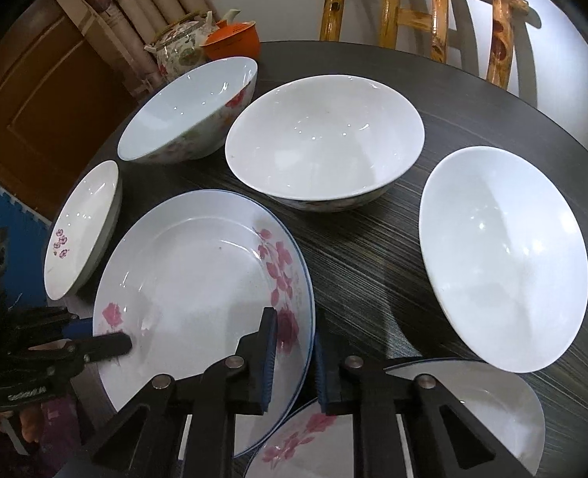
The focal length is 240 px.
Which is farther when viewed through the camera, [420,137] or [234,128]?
[234,128]

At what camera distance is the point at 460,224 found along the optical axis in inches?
3.98

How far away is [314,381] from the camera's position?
11.5 centimetres

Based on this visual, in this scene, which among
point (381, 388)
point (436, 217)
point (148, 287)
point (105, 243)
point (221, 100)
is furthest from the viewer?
point (221, 100)

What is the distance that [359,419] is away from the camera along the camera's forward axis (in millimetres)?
50

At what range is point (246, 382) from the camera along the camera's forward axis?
67mm

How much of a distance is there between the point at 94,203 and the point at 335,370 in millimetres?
329

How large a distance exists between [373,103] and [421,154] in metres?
0.058

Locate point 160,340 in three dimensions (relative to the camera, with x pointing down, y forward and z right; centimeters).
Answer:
(6.9, 13.7, -9.2)

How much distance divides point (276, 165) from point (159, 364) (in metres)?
0.155

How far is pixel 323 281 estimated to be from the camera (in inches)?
5.46

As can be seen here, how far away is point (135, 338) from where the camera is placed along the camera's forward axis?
139 millimetres

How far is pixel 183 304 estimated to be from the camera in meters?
0.146

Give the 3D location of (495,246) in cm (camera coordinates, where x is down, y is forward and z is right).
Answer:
(0.2, 10.3, 11.6)

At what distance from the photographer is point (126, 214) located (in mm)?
215

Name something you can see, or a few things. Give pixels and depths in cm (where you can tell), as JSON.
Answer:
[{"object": "orange pot", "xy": [234, 39]}, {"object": "teapot", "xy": [179, 46]}, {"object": "dark round table", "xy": [371, 254], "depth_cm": 13.8}, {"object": "wooden chair", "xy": [429, 19]}]

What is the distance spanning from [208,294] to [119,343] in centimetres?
8.1

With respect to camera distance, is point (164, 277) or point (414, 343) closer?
point (414, 343)
